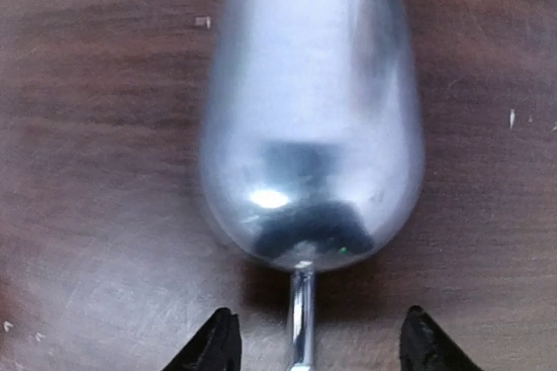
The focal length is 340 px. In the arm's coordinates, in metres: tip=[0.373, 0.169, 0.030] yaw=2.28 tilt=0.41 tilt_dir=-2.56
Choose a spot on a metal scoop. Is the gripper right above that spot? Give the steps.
Metal scoop: at (313, 103)
Where the gripper would land: (316, 304)
Error right in the image ≈ -0.001 m
Error up in the image ≈ 0.062 m
Image right, in the arm's axes = (cos(yaw), sin(yaw)) = (cos(2.28), sin(2.28)) = (-0.651, 0.759)
Image up, in the arm's axes = (-sin(yaw), cos(yaw)) = (-0.759, -0.651)
Move = error right × image right + error up × image up = -0.001 × (-0.651, 0.759) + 0.062 × (-0.759, -0.651) = (-0.046, -0.041) m
Goal = tip + move = (0.373, 0.169) + (-0.046, -0.041) = (0.327, 0.128) m
Length of the move = √((-0.046)² + (-0.041)²) = 0.062 m
Lined up (within 0.02 m)? 0.062 ≥ 0.02, so no
